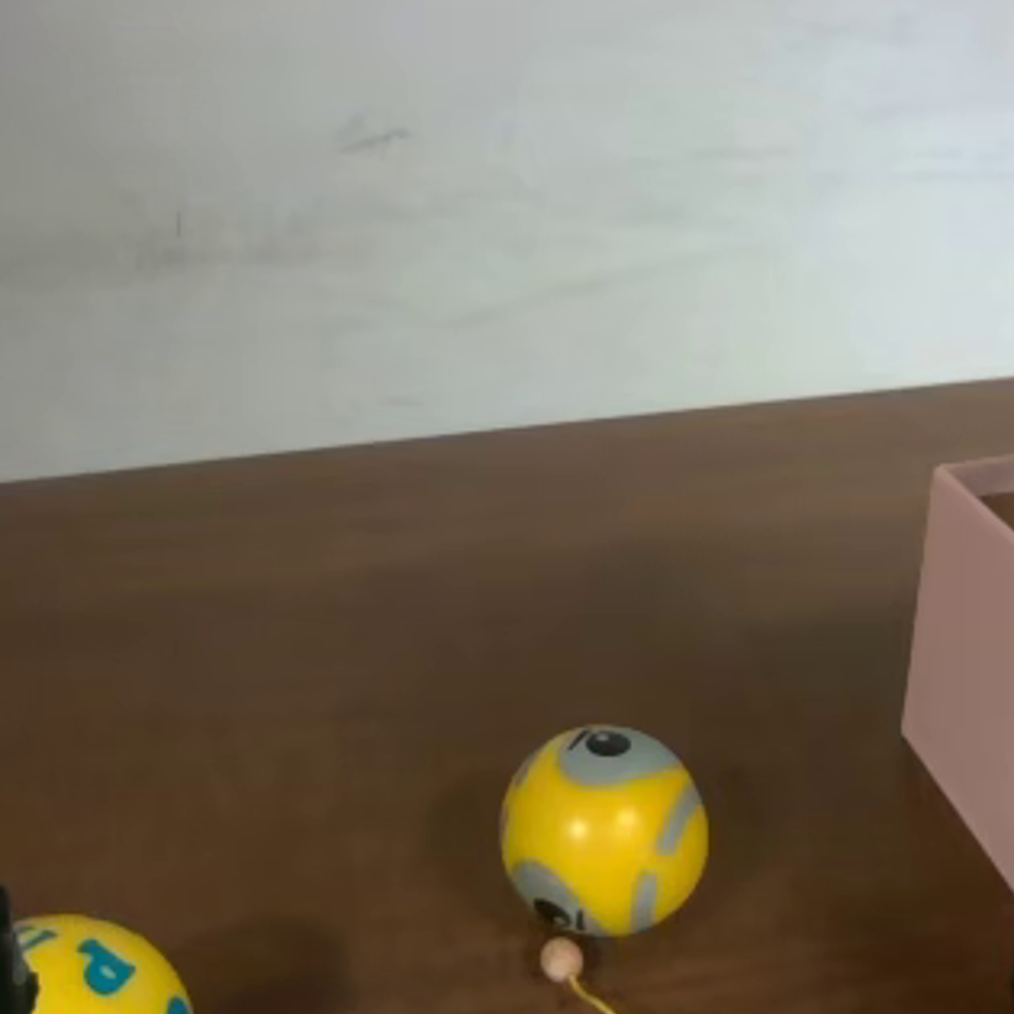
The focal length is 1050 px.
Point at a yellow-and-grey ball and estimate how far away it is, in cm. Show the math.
Location: (603, 816)
Opposite edges: (605, 729), (605, 935)
Apparent span = 935 − 729 = 206 px
Physical span ≈ 5.3 cm
Depth = focal length × physical span ÷ apparent span = 1050 × 5.3 ÷ 206 = 27.0 cm
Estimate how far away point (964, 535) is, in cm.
29.6
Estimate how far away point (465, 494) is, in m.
0.555
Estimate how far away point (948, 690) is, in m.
0.319
